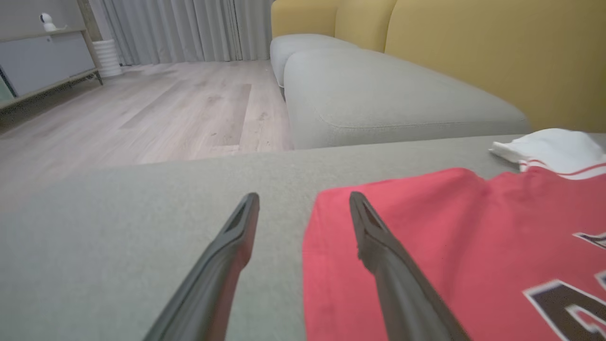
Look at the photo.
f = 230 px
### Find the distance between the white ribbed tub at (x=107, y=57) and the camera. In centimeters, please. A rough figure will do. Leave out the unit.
228

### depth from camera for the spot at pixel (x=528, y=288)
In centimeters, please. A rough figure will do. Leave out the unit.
14

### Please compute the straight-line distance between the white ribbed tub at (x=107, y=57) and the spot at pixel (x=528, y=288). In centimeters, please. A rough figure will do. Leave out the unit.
334

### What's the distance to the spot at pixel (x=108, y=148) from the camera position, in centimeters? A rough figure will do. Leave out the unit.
110

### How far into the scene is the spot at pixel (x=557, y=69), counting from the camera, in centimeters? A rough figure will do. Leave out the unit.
52

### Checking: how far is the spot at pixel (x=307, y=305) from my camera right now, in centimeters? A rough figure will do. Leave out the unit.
14

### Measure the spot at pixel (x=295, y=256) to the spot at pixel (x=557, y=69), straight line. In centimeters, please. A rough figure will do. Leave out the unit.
79

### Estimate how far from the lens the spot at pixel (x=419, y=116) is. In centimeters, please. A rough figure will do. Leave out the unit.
51

